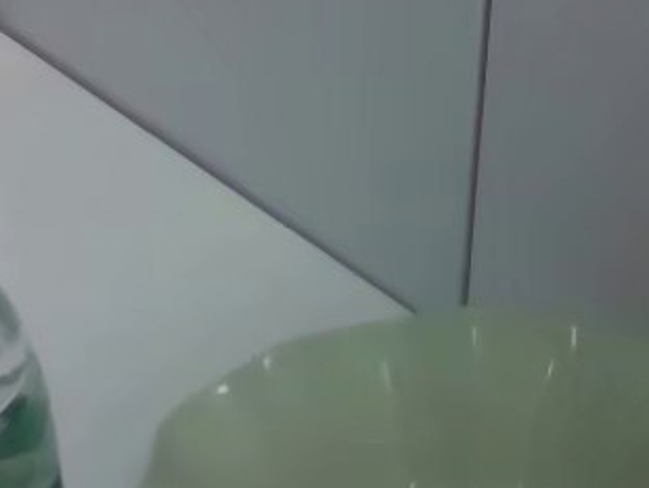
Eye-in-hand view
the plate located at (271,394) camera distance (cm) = 40
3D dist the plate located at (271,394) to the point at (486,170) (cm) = 12
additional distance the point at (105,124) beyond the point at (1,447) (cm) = 37
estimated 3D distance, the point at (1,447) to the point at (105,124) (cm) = 38
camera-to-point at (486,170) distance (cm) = 46
